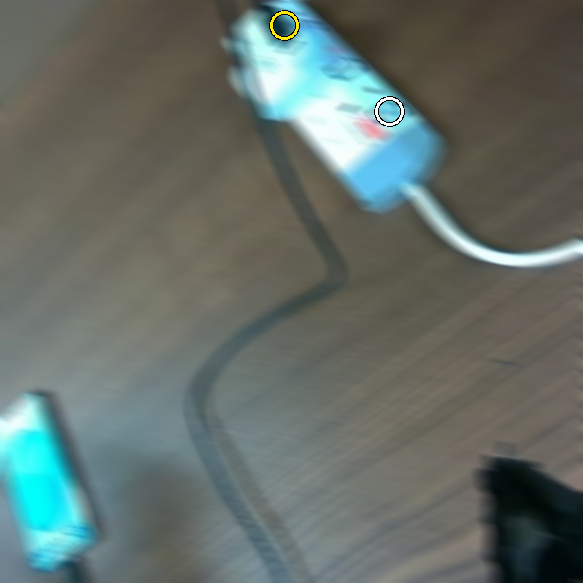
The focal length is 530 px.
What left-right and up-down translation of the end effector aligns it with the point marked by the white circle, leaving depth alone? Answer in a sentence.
Lining the jaws up with the point marked by the white circle requires a translation of 10.6 centimetres right and 3.2 centimetres up.
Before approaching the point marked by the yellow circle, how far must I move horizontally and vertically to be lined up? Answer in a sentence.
The in-plane displacement between the gripper axis and the point marked by the yellow circle amounts to 3.1 centimetres right and 8.8 centimetres up.
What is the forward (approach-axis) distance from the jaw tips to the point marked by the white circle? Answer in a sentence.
To be level with the point marked by the white circle, the gripper must still advance 32.2 centimetres.
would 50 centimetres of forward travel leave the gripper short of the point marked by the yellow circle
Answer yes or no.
No
